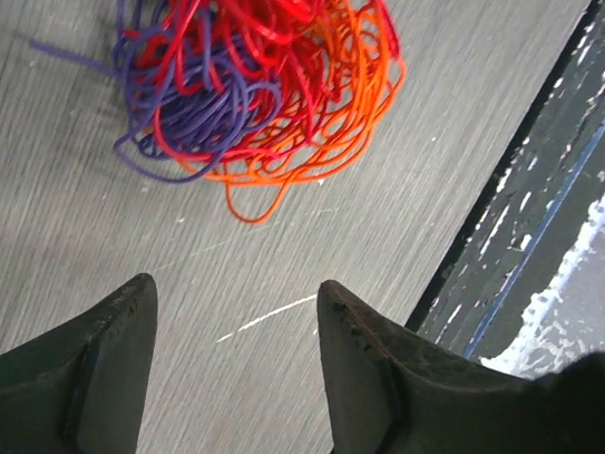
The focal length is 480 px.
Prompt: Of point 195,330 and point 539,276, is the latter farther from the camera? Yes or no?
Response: yes

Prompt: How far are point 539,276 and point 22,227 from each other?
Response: ~34.4 cm

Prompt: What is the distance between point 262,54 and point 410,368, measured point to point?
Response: ~10.2 cm

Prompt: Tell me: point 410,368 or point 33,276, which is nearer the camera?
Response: point 410,368

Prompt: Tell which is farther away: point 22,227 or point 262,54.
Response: point 22,227

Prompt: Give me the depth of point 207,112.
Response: ~14.4 cm

